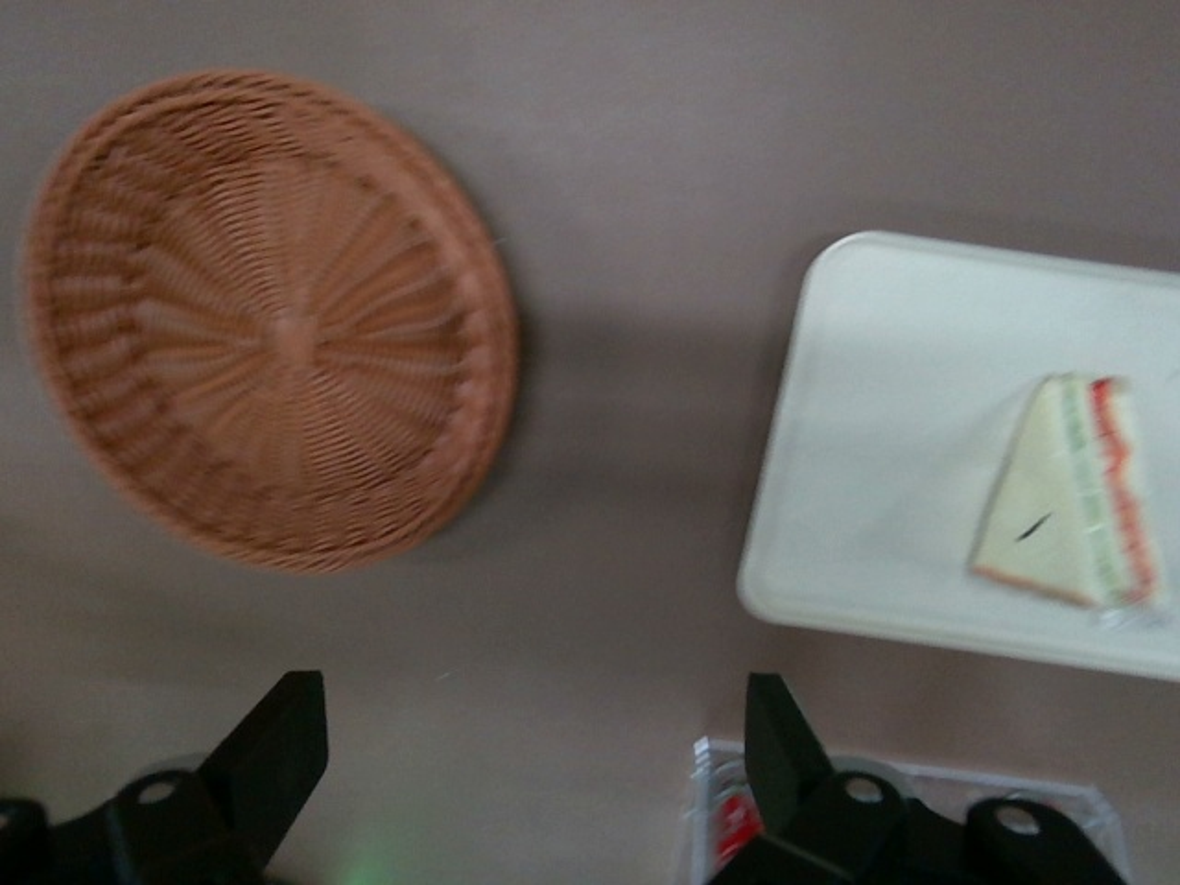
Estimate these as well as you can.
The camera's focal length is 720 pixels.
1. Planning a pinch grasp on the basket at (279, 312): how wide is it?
About 28.9 cm.
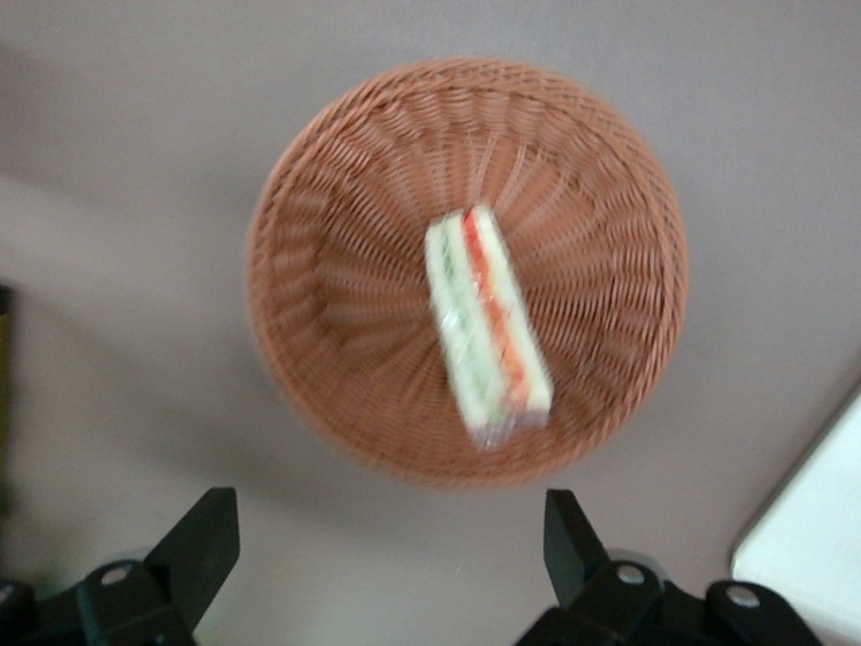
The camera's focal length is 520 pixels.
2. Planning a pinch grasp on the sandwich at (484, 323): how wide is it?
About 5.4 cm.
